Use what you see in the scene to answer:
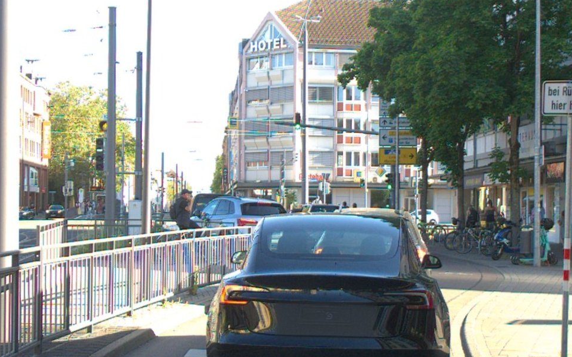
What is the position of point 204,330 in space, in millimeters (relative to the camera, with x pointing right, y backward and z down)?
(-977, -11448, 1740)

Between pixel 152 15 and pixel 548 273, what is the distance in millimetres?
12990

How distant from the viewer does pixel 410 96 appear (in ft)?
113

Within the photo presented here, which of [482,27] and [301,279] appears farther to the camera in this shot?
[482,27]

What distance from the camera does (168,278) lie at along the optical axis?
1303cm

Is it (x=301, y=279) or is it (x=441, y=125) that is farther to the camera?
(x=441, y=125)

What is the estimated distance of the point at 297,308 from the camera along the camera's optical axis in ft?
20.7

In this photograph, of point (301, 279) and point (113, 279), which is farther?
point (113, 279)

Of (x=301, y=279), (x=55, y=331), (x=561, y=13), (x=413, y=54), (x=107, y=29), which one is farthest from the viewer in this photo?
(x=413, y=54)

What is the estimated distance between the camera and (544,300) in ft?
51.3

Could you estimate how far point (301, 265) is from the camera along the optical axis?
6697 millimetres

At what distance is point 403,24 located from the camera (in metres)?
34.4

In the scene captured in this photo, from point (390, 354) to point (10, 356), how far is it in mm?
3254

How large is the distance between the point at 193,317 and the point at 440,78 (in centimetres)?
1713

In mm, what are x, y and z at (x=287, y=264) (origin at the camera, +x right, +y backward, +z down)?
(9, -6739, 582)

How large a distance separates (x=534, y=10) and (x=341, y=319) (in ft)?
74.9

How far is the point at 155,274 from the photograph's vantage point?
40.8 feet

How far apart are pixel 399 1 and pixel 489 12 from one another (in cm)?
1712

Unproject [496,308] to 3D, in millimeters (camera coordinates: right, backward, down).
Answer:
(3183, -14474, 1869)

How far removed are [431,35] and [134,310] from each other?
2101 centimetres

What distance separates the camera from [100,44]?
28.3 meters

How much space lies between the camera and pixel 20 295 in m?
8.05

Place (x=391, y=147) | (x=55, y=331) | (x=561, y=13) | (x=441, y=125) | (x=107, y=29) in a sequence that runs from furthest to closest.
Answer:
(x=391, y=147)
(x=441, y=125)
(x=561, y=13)
(x=107, y=29)
(x=55, y=331)
